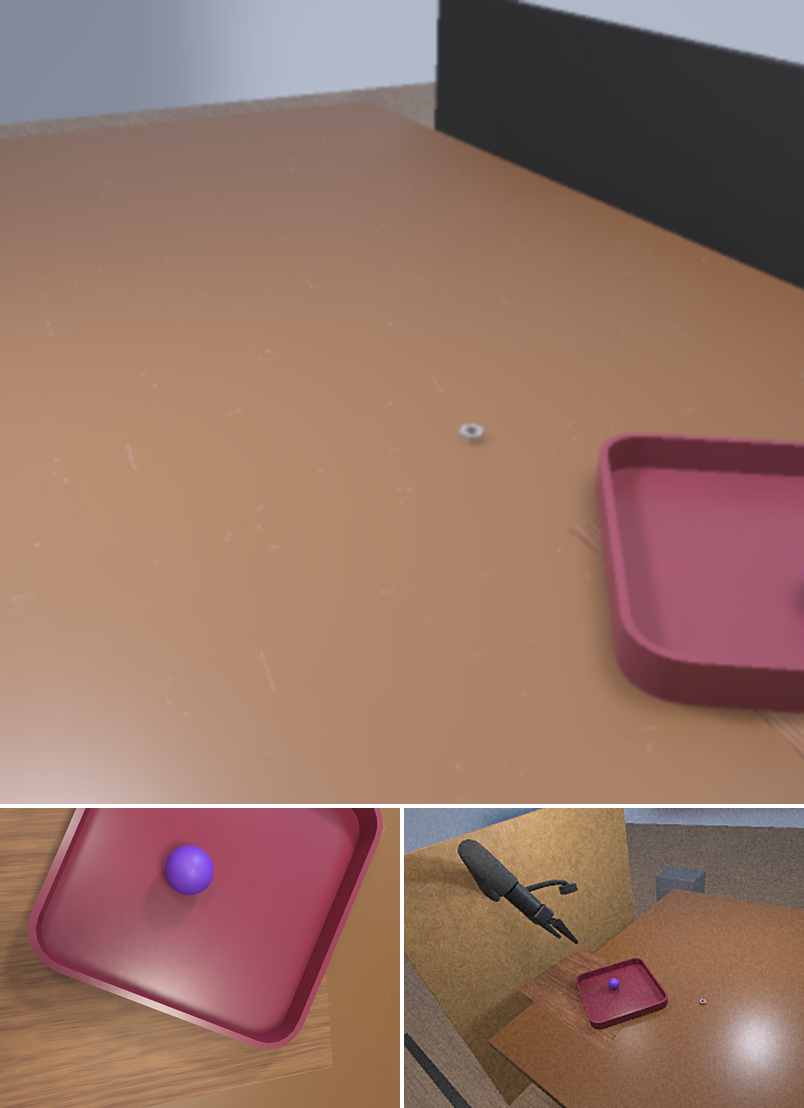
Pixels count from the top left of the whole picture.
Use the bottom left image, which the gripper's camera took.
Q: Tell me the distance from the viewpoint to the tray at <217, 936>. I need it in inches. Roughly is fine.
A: Somewhere near 14 inches.
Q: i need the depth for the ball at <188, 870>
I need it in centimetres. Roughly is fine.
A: It's roughly 31 centimetres from the lens.
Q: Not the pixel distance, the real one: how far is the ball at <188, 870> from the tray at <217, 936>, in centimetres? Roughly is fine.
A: Best guess: 7 centimetres.
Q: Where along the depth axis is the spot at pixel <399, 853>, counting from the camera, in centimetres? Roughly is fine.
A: Roughly 40 centimetres.
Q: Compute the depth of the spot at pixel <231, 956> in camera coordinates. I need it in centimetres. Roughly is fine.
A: The depth is 36 centimetres.
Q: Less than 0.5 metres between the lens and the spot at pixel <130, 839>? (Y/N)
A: Y
